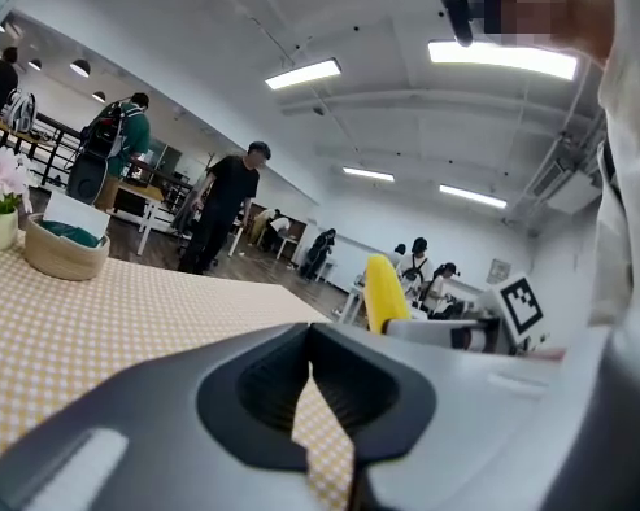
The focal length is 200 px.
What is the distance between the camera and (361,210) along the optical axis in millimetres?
5162

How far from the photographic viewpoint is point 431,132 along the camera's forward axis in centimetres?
270.5

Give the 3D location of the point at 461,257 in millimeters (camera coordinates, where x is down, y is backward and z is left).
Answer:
(133, -4054, -3253)

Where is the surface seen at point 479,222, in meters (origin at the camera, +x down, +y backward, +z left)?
(-0.642, -3.868, -3.730)

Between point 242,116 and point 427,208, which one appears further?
point 427,208

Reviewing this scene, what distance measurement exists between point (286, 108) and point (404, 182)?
3.34 m

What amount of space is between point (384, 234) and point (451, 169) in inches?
85.17

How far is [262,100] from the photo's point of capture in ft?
10.39

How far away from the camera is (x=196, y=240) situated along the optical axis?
74.82 inches

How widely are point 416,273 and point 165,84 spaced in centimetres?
458.2

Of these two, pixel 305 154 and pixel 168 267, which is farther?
pixel 305 154

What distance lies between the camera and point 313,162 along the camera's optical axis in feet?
16.75

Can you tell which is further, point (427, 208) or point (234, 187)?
point (427, 208)

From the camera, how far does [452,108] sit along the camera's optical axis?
1935 mm

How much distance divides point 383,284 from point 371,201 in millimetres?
5215

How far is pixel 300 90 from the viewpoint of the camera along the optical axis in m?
2.89

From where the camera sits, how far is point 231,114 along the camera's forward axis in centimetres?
286.0
